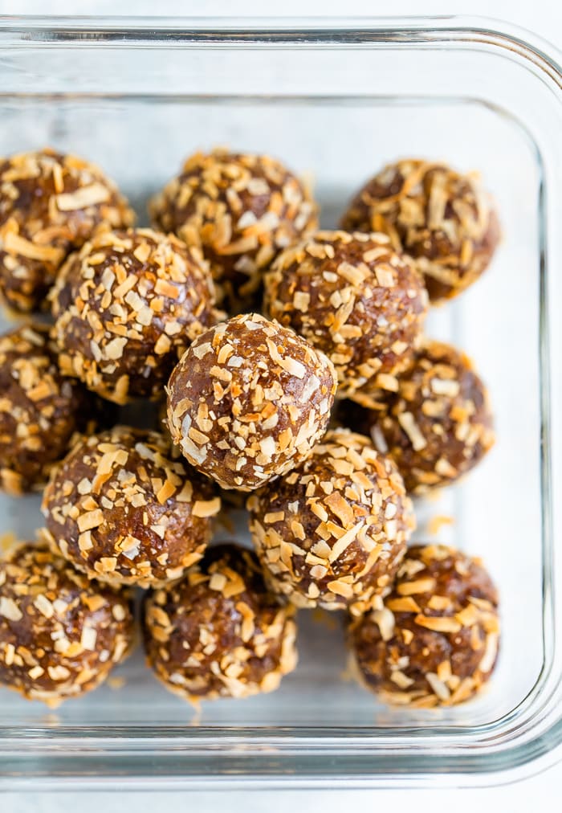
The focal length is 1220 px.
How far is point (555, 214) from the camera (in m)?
0.282
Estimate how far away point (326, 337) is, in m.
0.240
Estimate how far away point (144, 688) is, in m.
0.283
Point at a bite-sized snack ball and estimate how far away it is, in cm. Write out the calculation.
Location: (334, 527)
Opposite edges: (303, 606), (366, 437)
Size in pixels = sqrt((366 - 303)**2 + (606 - 437)**2) = 180 px
Actual size ~ 3.5 cm
Distance = focal length * actual size / size in pixels = 1220 * 3.5 / 180 = 23.7 cm
